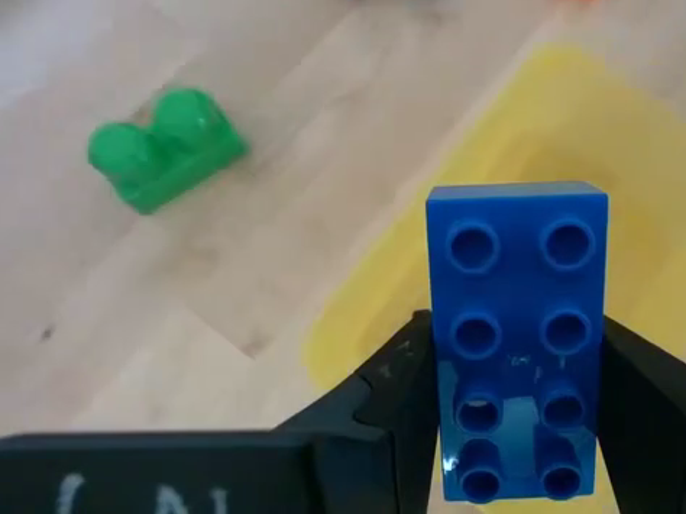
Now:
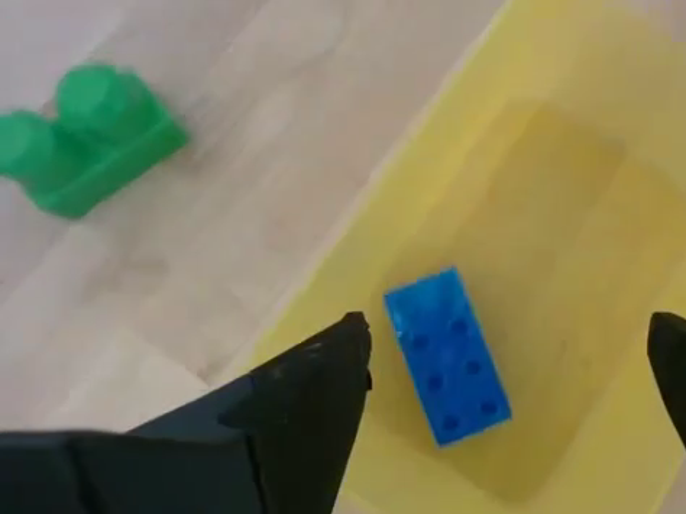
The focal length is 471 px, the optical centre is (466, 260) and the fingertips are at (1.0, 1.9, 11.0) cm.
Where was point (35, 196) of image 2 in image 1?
[122, 192]
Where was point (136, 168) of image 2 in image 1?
[204, 173]
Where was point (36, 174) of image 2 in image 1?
[129, 173]
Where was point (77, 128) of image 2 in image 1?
[165, 137]
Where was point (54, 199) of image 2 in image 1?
[137, 195]
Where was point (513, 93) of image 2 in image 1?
[524, 129]
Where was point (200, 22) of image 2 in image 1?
[265, 52]
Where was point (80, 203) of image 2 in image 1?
[154, 200]
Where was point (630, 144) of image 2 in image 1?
[616, 176]
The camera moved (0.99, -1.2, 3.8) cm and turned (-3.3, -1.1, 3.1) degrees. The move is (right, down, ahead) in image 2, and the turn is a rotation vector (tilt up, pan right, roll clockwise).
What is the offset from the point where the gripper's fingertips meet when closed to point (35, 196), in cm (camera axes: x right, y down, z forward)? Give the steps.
Match in image 1: (122, 192)
Lens distortion: small
With the camera's turn undone = (122, 192) rotated by (3.3, 1.1, -3.1) degrees = (129, 184)
Shift in x = 129 - 35 = 94 px
Pixels from centre = 129 - 466 = -337 px
Depth = (focal length × move right - pixels from centre × move ahead) / shift = (471 × 0.99 - (-337) × 3.8) / 94 = (466.29 - (-1280.6)) / 94 = 1746.89 / 94 = 18.6 cm
Right of the camera ≈ -17.3 cm
Down from the camera ≈ -2.5 cm
Offset = (right, down, depth) - fingertips = (-17.3, -2.5, 18.6) - (1.0, 1.9, 11.0) = (-18.3, -4.4, 7.6) cm
Is that point where the fingertips would close? no
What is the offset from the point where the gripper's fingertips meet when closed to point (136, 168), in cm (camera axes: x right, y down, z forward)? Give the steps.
Match in image 1: (204, 173)
Lens distortion: small
With the camera's turn undone = (204, 173) rotated by (3.3, 1.1, -3.1) degrees = (208, 160)
Shift in x = 208 - 136 = 72 px
Pixels from centre = 208 - 466 = -258 px
Depth = (focal length × move right - pixels from centre × move ahead) / shift = (471 × 0.99 - (-258) × 3.8) / 72 = (466.29 - (-980.4)) / 72 = 1446.69 / 72 = 20.1 cm
Right of the camera ≈ -14.3 cm
Down from the camera ≈ -4.0 cm
Offset = (right, down, depth) - fingertips = (-14.3, -4.0, 20.1) - (1.0, 1.9, 11.0) = (-15.3, -5.9, 9.1) cm
Is that point where the fingertips would close? no
